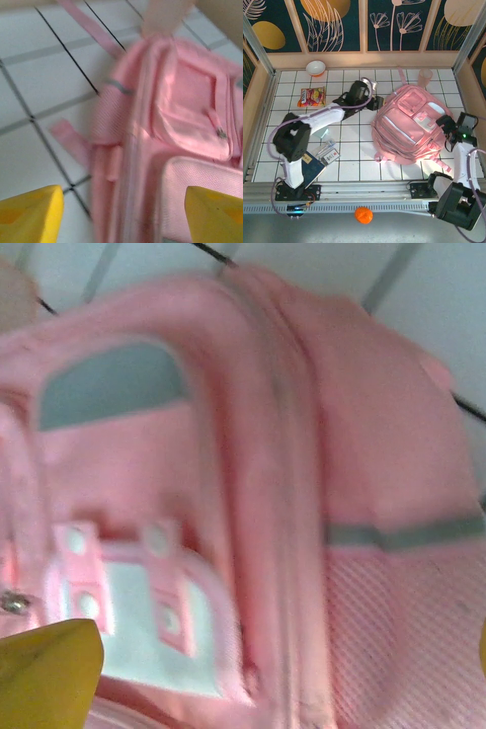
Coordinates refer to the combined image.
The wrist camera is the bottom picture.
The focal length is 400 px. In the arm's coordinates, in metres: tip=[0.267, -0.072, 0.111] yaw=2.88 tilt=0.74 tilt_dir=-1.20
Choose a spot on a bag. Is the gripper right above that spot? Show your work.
Bag: pixel (279, 497)
Where the gripper would land: (372, 595)
Error right in the image: about -0.030 m
Error up in the image: about 0.039 m
Image right, in the arm's axes = (cos(yaw), sin(yaw)) = (cos(2.88), sin(2.88)) = (-0.966, 0.259)
Image up, in the arm's axes = (-sin(yaw), cos(yaw)) = (-0.259, -0.966)
Move = error right * image right + error up * image up = -0.030 * (-0.966, 0.259) + 0.039 * (-0.259, -0.966) = (0.019, -0.045) m
New position = tip + move = (0.267, -0.072) + (0.019, -0.045) = (0.286, -0.117) m
Length of the move = sqrt(0.019^2 + (-0.045)^2) = 0.049 m
Lined up (within 0.02 m)? 0.049 >= 0.02, so no
